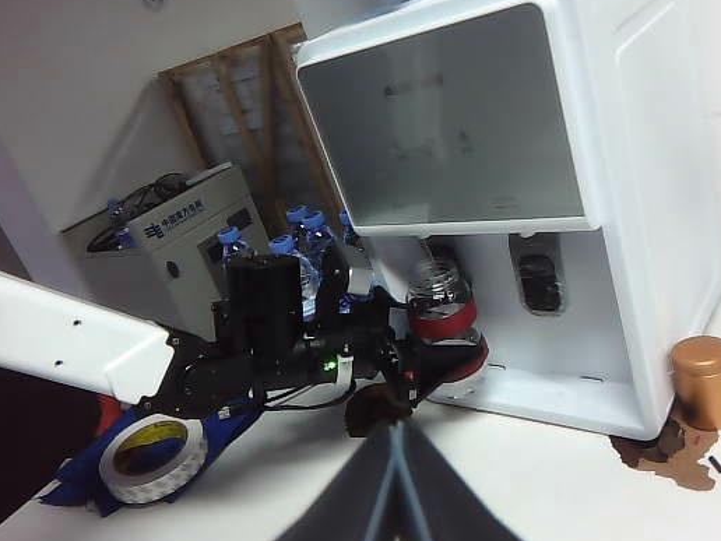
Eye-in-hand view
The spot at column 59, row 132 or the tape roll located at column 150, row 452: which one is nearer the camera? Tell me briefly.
It's the tape roll located at column 150, row 452.
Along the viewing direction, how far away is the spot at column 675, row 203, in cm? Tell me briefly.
About 54.6 cm from the camera.
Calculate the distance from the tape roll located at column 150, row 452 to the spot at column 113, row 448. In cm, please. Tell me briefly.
Somewhere around 4.6 cm.
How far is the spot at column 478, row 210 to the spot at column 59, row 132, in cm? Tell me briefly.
My estimate is 240.0 cm.
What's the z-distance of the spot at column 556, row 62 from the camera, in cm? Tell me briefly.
About 40.4 cm.
